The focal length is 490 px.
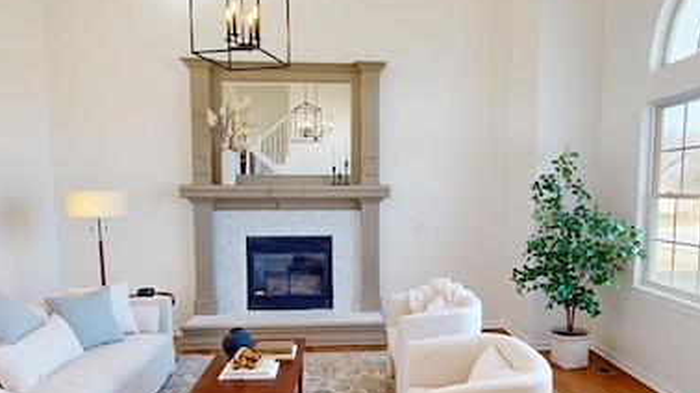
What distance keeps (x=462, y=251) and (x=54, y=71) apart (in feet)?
14.7

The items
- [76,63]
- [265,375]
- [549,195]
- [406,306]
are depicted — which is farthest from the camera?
[76,63]

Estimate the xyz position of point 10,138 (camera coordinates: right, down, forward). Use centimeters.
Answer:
(-298, -49, 458)

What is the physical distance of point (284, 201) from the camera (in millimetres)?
5101

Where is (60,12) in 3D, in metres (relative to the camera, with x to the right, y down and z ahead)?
(-2.80, -1.77, 5.13)

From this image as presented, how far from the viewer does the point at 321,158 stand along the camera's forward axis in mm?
5237

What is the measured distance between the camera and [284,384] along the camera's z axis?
264 centimetres

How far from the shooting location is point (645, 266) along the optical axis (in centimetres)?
384

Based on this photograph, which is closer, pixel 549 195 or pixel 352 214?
pixel 549 195

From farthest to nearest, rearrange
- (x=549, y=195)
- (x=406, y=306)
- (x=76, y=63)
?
(x=76, y=63)
(x=549, y=195)
(x=406, y=306)

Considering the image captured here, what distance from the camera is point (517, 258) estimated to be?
477 centimetres

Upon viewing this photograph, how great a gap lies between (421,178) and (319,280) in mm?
1543

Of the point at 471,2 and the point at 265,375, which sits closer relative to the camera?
the point at 265,375

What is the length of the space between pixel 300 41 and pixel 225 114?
1060 mm

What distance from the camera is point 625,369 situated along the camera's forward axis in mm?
3816

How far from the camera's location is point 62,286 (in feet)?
17.0

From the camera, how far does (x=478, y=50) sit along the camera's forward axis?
5190 mm

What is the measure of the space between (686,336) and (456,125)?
2907 mm

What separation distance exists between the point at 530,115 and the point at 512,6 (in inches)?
51.5

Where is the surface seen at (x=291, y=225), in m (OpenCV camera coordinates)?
(-0.60, 0.32, 5.21)

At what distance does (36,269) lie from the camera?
15.9 feet

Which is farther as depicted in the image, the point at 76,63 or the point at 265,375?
the point at 76,63

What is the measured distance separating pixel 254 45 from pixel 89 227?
135 inches
